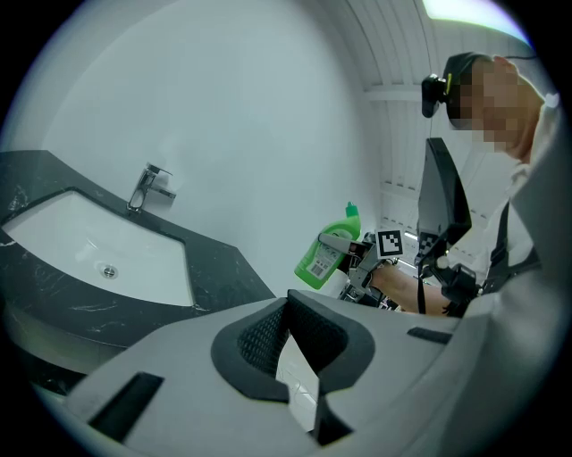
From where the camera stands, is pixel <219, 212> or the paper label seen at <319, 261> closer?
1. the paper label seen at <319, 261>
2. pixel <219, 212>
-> 1
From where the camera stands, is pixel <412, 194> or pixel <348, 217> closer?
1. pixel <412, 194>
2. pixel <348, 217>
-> 2
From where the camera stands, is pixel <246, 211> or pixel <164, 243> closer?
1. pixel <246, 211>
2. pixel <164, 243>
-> 2
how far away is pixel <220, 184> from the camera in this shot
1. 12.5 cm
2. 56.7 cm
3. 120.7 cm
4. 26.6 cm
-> 2
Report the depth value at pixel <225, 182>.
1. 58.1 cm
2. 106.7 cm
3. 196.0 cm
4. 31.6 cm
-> 1
